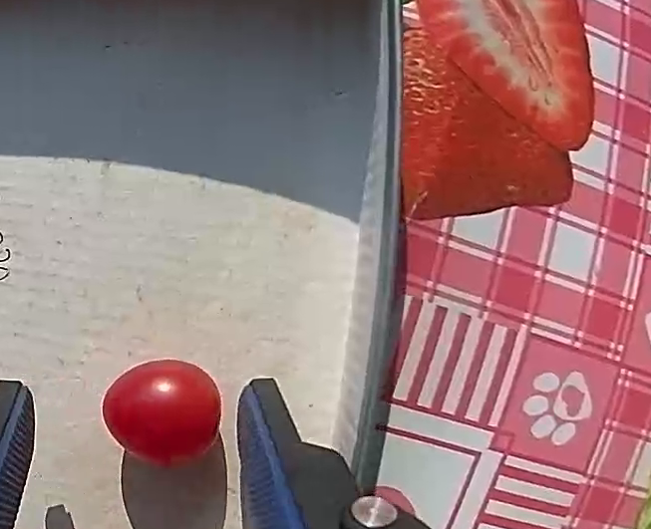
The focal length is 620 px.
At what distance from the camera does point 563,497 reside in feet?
0.477

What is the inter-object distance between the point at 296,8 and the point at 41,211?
0.078 m

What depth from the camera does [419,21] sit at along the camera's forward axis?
0.146m

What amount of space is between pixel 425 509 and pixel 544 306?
56 mm

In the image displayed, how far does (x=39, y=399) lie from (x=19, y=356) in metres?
0.012

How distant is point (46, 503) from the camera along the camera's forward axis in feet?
0.431

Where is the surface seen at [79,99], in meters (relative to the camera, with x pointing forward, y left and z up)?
(0.133, 0.057, 0.040)

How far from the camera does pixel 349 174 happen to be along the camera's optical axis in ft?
0.455

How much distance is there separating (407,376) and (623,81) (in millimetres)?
98

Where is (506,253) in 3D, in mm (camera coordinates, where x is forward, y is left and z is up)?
(146, -45, 2)

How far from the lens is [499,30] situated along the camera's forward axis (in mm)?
147

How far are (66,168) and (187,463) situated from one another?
2.97 inches

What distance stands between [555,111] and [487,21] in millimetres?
28

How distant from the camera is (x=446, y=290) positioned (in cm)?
14.4

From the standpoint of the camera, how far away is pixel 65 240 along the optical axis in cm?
13.3

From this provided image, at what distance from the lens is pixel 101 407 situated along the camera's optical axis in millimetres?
133

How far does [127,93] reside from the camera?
0.441 feet

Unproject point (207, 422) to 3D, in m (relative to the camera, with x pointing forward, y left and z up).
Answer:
(0.123, 0.023, -0.033)
